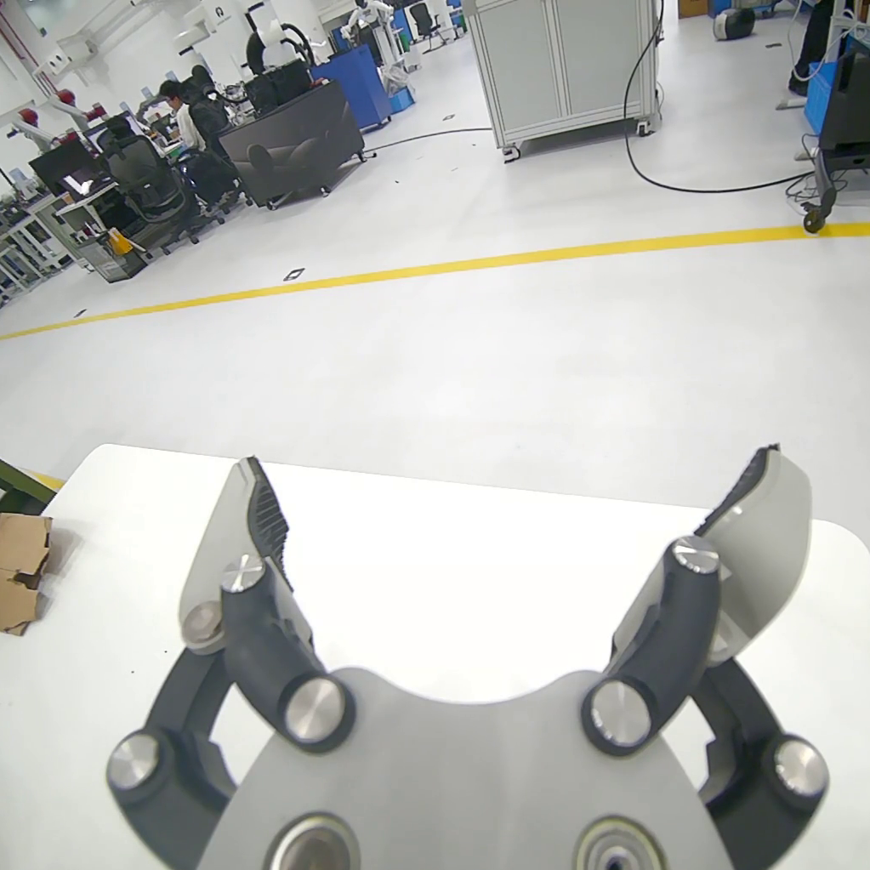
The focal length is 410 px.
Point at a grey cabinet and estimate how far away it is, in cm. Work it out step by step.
Pixel: (562, 64)
Endpoints: (481, 81), (656, 81)
Span in pixels = 656 - 481 = 175 px
Actual span ≈ 96.0 cm
Distance = focal length · actual span / span in pixels = 410 · 96.0 / 175 = 224.9 cm
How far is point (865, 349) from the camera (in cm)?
103.3
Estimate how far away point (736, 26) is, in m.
3.091
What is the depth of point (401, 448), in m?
1.303
